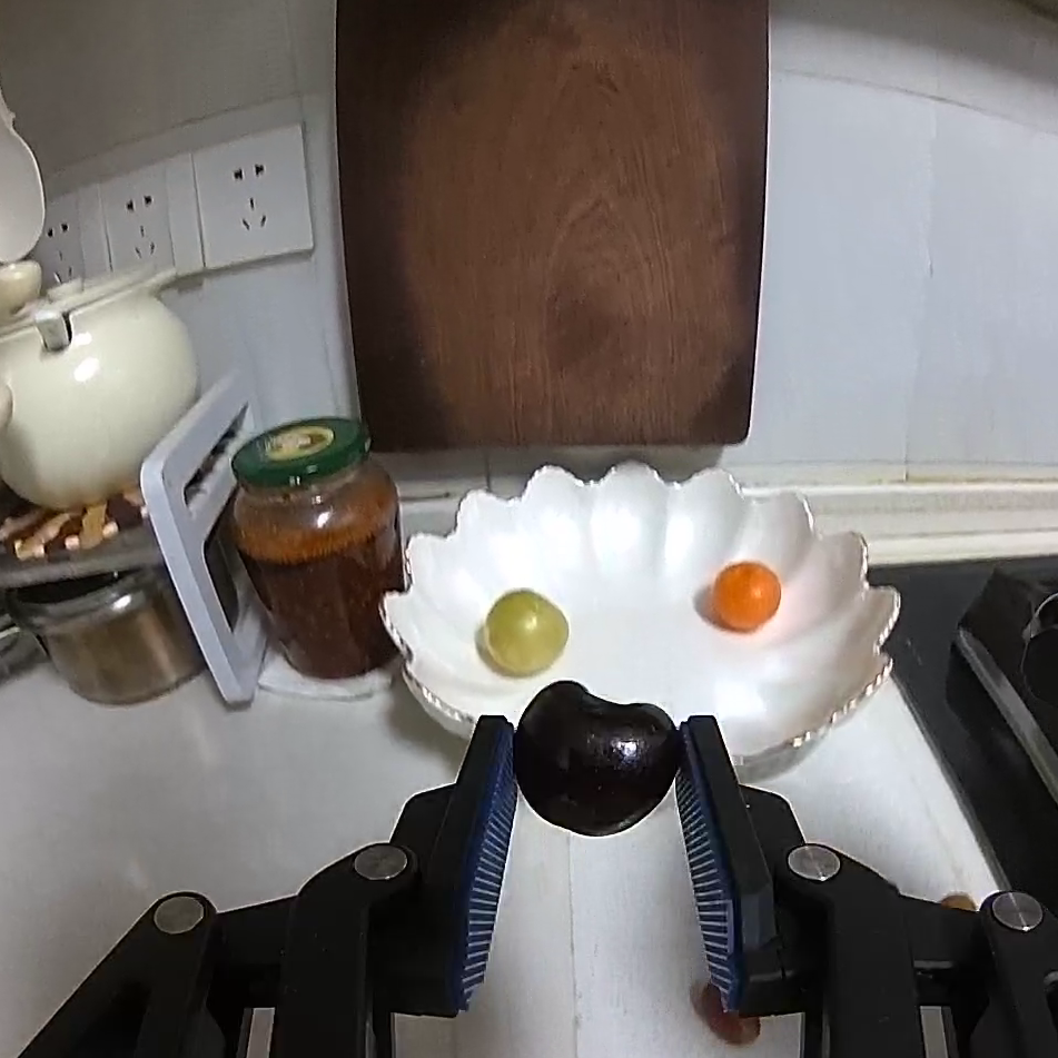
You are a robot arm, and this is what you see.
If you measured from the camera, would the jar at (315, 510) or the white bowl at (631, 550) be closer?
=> the jar
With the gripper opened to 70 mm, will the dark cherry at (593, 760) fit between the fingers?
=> yes
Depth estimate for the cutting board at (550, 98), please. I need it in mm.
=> 343 mm
